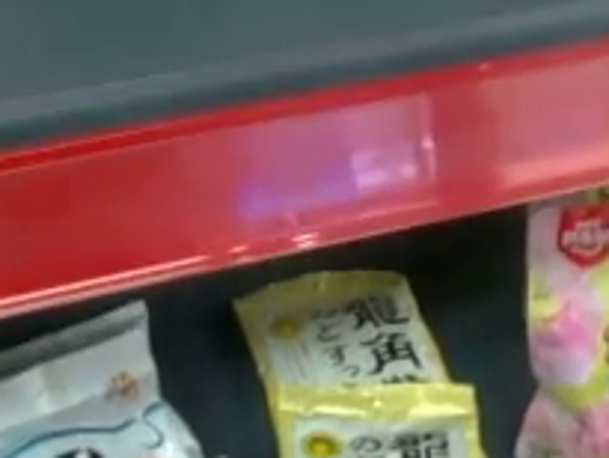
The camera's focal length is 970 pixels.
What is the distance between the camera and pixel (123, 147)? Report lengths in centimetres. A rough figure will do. 24 cm
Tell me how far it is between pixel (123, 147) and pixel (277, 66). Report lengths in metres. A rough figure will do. 0.05 m
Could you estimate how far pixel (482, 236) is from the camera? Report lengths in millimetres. 774 mm
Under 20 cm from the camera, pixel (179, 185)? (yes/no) no
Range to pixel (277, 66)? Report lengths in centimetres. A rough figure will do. 25 cm
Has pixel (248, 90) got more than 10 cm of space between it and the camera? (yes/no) yes
